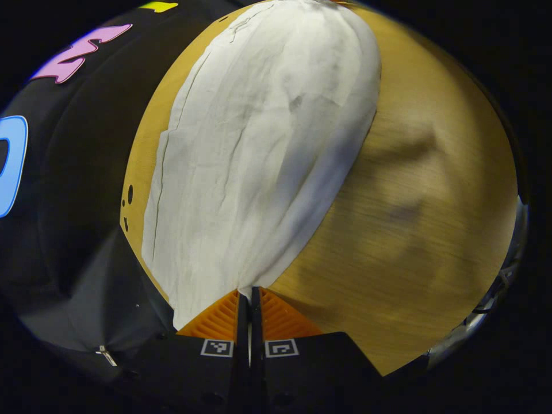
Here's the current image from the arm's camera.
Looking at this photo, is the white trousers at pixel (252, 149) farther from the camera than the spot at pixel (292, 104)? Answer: yes
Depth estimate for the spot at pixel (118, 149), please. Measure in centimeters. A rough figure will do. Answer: About 39 centimeters from the camera.
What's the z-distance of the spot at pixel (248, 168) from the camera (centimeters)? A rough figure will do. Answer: The spot at pixel (248, 168) sits about 15 centimeters away.
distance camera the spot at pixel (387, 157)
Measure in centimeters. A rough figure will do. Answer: It's about 10 centimeters away.
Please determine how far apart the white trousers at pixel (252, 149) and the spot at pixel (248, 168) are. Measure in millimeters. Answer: About 19 millimeters.
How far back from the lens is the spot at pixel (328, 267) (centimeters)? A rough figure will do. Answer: The depth is 12 centimeters.
